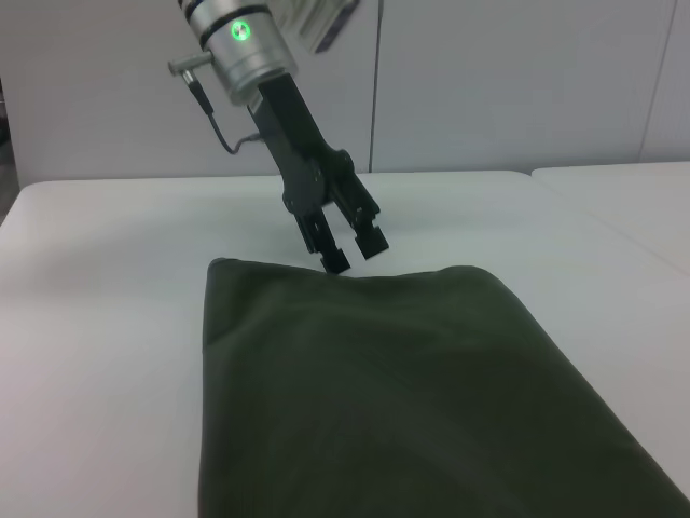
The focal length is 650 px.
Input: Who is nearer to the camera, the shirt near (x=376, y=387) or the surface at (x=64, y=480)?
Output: the surface at (x=64, y=480)
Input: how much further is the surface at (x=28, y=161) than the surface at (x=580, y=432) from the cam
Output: 39.7 cm
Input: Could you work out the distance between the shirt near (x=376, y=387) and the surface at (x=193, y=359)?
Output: 13.2 cm
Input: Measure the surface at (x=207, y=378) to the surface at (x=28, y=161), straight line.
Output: 50.7 cm
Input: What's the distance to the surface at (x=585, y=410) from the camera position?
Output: 40.1 cm
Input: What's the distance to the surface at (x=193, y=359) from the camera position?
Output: 45.1 cm
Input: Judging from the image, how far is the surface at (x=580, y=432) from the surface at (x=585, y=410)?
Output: 2.2 cm
